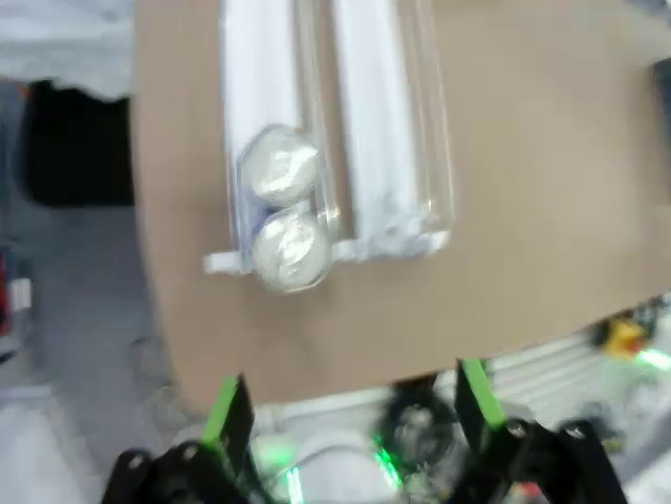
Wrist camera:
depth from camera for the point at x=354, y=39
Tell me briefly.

Depth: 35.2 cm.

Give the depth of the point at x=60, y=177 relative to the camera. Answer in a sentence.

I'd say 70.2 cm.

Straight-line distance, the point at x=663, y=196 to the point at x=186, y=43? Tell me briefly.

Estimated: 77.0 cm.

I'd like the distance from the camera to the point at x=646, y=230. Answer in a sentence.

It's about 49.4 cm away.

